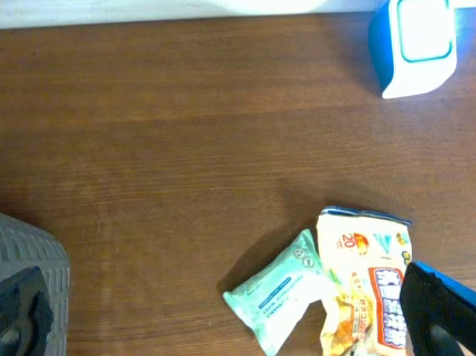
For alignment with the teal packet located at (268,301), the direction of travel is right.
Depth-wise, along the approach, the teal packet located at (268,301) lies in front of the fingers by 23 centimetres.
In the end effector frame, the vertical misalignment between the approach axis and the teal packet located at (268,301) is 26 centimetres down.
